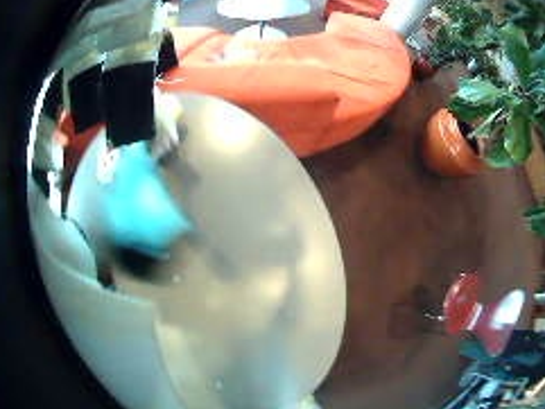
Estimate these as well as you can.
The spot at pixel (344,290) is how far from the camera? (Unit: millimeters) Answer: I'd estimate 316 millimeters.
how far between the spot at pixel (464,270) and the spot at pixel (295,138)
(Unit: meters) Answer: roughly 2.074 meters
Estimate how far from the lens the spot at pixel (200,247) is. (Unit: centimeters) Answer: It's 33.8 centimeters away.
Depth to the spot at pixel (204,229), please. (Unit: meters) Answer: It's 0.344 meters away.
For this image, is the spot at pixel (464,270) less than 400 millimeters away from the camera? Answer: No
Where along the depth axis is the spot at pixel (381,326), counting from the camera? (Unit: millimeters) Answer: That's 953 millimeters.
